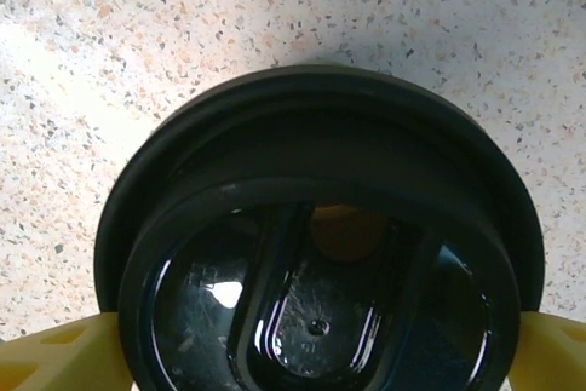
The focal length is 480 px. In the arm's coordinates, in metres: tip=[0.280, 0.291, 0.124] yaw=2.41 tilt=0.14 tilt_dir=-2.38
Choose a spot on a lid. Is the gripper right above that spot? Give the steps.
Lid: pixel (323, 265)
Spot straight below the gripper: (319, 335)
Offset right in the picture ≈ 0.000 m
Offset up in the picture ≈ 0.019 m
Picture right, in the arm's axes = (cos(yaw), sin(yaw)) = (cos(2.41), sin(2.41)) = (-0.744, 0.668)
Picture up, in the arm's axes = (-sin(yaw), cos(yaw)) = (-0.668, -0.744)
Move = offset right · picture right + offset up · picture up = 0.000 · (-0.744, 0.668) + 0.019 · (-0.668, -0.744) = (-0.013, -0.014) m
Target = tip + move = (0.280, 0.291) + (-0.013, -0.014) = (0.267, 0.277) m
Length of the move = √((-0.013)² + (-0.014)²) = 0.019 m
Lined up (within 0.02 m)? 0.019 < 0.02, so yes
